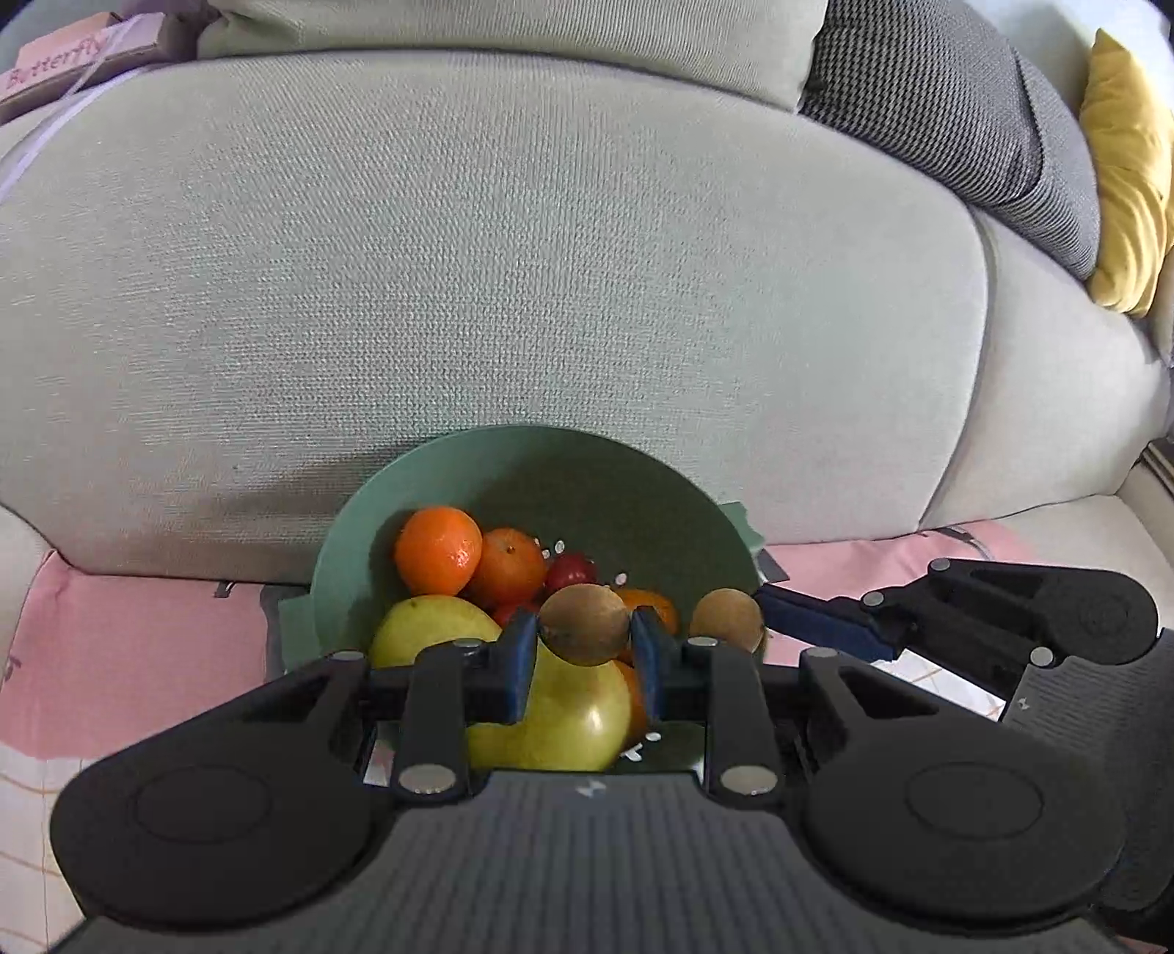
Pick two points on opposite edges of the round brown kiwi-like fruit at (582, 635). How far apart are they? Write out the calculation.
Actual span ≈ 2.3 cm
Opposite edges: (580, 666), (587, 583)
Span in pixels = √((587 − 580)² + (666 − 583)²) = 83 px
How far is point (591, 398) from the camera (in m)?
0.30
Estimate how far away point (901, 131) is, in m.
0.32
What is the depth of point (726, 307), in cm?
29.6
